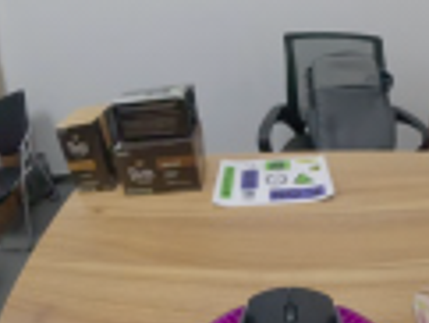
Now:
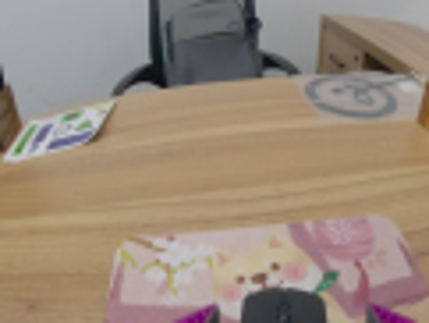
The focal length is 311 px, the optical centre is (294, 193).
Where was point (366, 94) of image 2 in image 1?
out of view
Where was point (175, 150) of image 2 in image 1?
[413, 218]
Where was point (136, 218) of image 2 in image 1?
[413, 274]
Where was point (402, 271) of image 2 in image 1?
out of view
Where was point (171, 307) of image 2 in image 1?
out of view
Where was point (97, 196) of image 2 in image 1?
[368, 255]
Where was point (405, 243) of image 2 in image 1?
out of view
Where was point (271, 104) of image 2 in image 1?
out of view
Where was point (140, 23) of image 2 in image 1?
[260, 58]
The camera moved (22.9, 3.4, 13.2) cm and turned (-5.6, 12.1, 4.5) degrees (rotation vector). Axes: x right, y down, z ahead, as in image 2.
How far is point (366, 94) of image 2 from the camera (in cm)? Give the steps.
Match in image 1: out of view, so can't triangulate
Depth ≈ 51.5 cm
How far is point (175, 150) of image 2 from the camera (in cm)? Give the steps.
Match in image 1: (413, 218)
Lens distortion: too large to triangulate
Depth ≈ 35.4 cm
